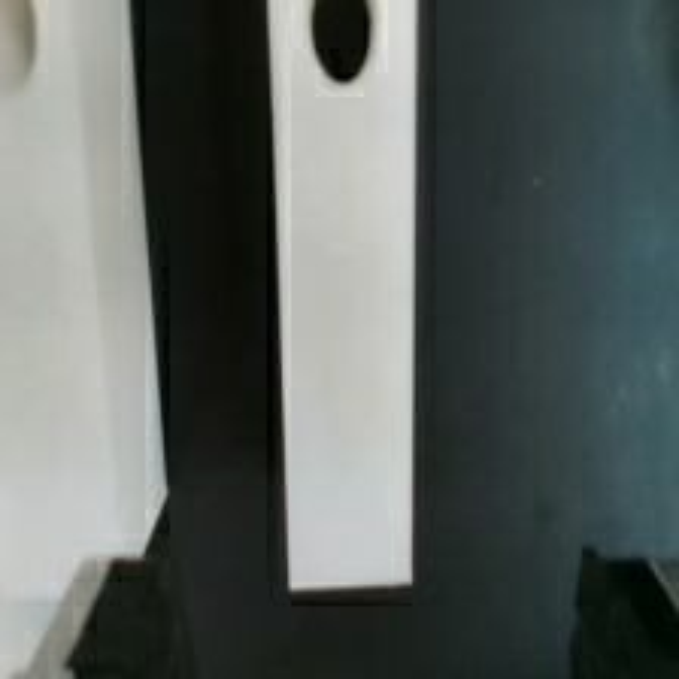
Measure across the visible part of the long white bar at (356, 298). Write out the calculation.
True size ≈ 3.0 cm
Edges: (280, 298), (413, 298)
Size in pixels = 413 - 280 = 133 px
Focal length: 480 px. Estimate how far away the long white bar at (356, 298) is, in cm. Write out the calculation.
Depth = focal length * true size / size in pixels = 480 * 3.0 / 133 = 10.8 cm
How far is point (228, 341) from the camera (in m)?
0.141
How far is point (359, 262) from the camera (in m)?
0.108
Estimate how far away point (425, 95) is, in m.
0.133
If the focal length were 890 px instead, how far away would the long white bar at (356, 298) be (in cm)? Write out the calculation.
Depth = focal length * true size / size in pixels = 890 * 3.0 / 133 = 20.1 cm
